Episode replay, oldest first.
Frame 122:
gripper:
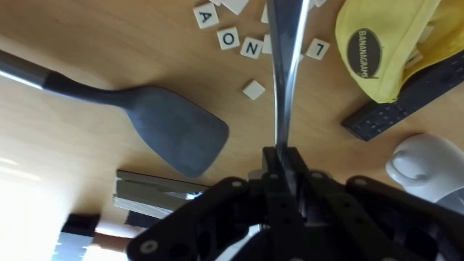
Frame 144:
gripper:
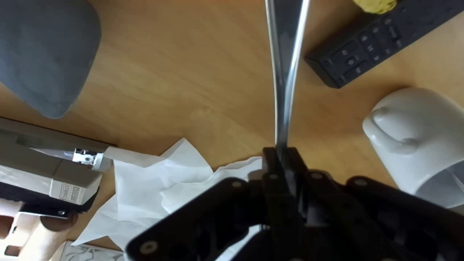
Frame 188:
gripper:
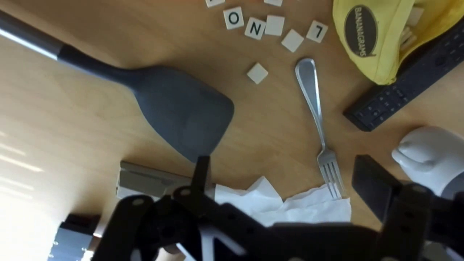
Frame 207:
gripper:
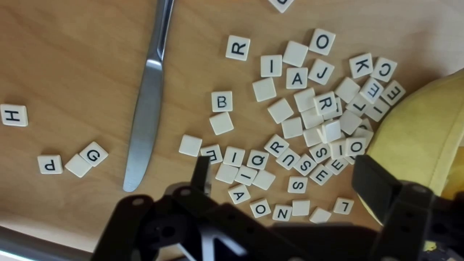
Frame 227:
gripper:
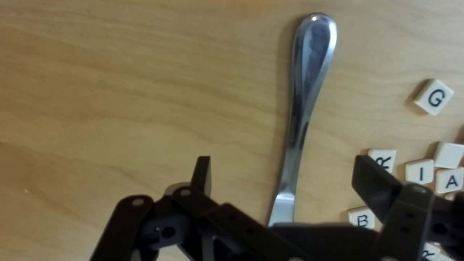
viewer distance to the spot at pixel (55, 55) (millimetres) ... 158
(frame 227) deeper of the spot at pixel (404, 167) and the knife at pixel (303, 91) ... spot at pixel (404, 167)
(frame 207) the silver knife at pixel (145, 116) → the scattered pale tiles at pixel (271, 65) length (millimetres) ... 123
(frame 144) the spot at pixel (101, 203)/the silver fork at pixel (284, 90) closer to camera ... silver fork at pixel (284, 90)
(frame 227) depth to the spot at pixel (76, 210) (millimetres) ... 189
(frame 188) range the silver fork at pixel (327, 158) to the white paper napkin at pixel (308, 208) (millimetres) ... 97
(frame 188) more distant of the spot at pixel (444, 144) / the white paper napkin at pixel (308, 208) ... white paper napkin at pixel (308, 208)
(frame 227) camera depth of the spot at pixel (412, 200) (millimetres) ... 106
